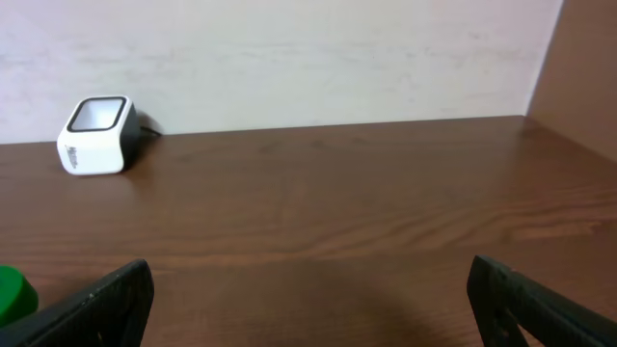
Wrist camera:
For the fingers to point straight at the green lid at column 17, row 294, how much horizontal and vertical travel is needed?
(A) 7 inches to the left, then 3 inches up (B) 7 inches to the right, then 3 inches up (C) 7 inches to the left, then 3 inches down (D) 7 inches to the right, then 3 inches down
(C)
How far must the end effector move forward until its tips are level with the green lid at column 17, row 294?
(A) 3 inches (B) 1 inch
(A)
